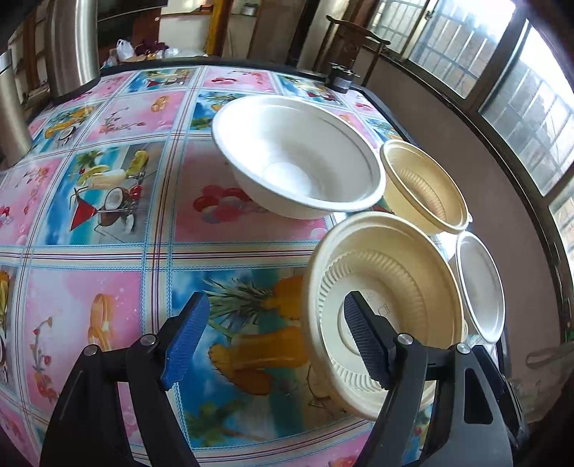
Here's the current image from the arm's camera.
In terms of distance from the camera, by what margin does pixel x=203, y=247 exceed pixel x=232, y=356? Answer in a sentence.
The depth gap between pixel x=232, y=356 and the farther pixel x=203, y=247 is 3.2 cm.
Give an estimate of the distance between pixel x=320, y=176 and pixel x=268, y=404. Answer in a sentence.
Pixel x=320, y=176 and pixel x=268, y=404 sit about 20.4 cm from each other.
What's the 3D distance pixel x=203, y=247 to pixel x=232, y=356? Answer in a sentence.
Pixel x=203, y=247 and pixel x=232, y=356 sit about 7.8 cm from each other.
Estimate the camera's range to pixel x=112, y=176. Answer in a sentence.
Seen from the camera, pixel x=112, y=176 lies at a depth of 16.5 cm.
